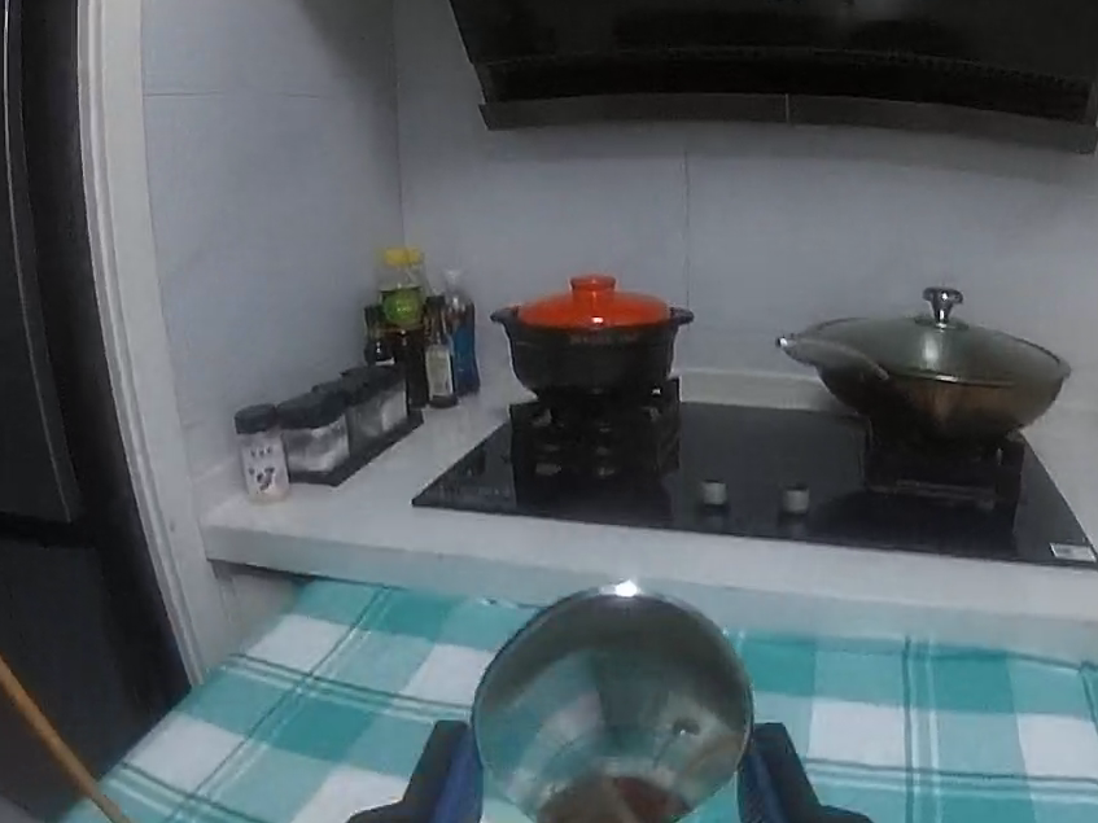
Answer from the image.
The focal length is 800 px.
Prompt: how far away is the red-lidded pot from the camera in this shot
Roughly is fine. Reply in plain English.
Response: 0.88 metres from the camera.

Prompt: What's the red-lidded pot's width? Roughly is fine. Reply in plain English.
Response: The red-lidded pot: about 0.20 metres.

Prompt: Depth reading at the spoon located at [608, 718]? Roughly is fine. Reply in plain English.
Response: Depth: 0.11 metres.

